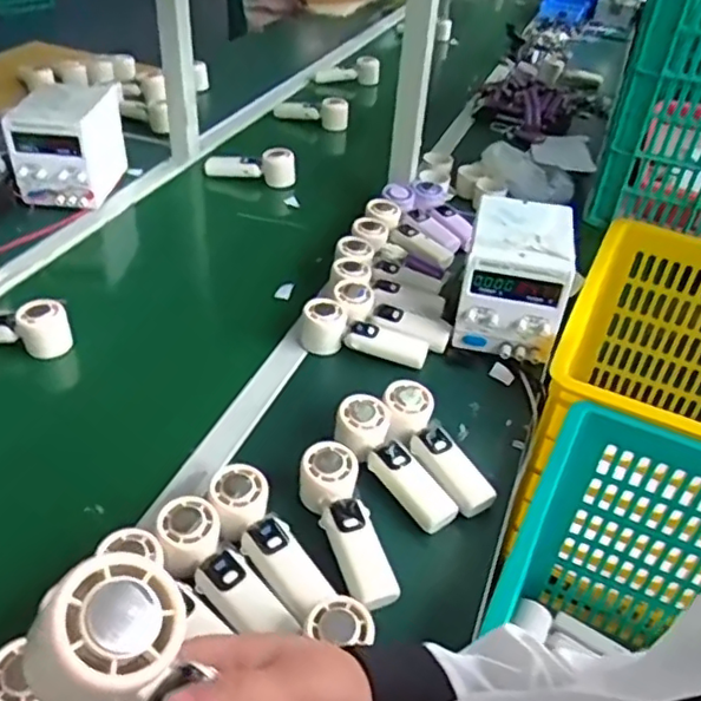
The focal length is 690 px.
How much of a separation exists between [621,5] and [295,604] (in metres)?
2.471

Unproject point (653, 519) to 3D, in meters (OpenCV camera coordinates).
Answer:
(0.367, 0.205, 0.837)

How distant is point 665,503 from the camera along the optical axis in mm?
803

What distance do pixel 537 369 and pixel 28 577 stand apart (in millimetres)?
947

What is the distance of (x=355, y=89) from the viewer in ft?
5.678

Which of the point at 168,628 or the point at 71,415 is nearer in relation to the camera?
the point at 168,628

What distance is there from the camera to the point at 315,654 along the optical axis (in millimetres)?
313

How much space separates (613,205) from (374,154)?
0.847m

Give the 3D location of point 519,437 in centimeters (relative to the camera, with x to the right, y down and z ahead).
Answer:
(20.0, 10.2, 81.6)

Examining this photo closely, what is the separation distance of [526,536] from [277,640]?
2.235 feet

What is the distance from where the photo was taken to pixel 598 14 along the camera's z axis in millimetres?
2338

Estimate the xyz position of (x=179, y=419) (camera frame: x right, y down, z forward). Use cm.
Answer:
(-33.6, 13.6, 136.2)

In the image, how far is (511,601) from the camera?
949 mm

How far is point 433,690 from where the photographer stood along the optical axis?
32.0 cm

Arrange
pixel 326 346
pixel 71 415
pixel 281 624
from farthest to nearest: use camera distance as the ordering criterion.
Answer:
pixel 71 415, pixel 326 346, pixel 281 624

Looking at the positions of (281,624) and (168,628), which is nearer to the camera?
(168,628)

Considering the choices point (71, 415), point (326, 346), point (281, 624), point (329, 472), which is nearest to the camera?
point (281, 624)

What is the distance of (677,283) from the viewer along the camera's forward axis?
1130mm

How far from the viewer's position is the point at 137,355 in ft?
4.288

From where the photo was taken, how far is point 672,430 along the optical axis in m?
0.753

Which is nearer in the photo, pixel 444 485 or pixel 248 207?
pixel 444 485

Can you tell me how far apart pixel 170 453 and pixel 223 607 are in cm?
77.3

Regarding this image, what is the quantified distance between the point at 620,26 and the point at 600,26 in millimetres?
88
